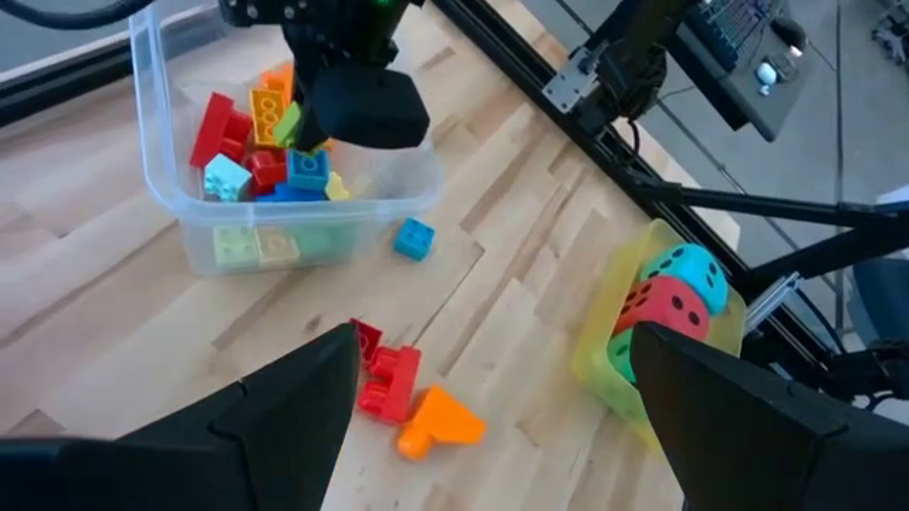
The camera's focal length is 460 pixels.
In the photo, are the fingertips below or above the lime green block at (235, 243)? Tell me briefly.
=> The fingertips appear below the lime green block at (235, 243) in the photo.
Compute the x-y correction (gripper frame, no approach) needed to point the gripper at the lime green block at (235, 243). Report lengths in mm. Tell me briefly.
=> It's 196 mm left and 61 mm down.
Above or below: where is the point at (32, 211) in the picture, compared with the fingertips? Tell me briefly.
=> In the picture, the point at (32, 211) is above the fingertips.
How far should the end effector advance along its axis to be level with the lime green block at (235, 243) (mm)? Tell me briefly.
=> Roughly 264 mm ahead of the tips.
